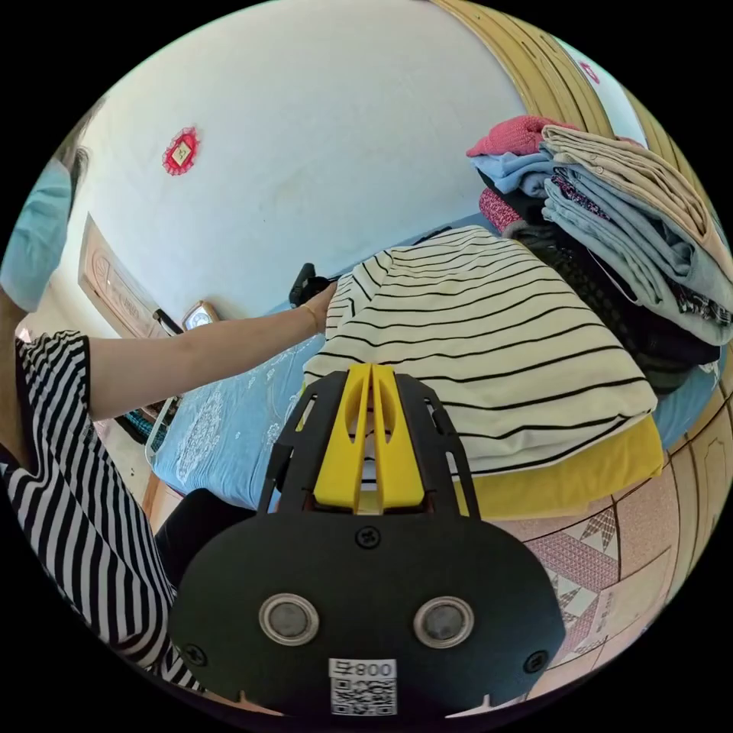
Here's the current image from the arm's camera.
Question: I want to know how far the surface at 234,311 is from the camera.
Answer: about 115 cm

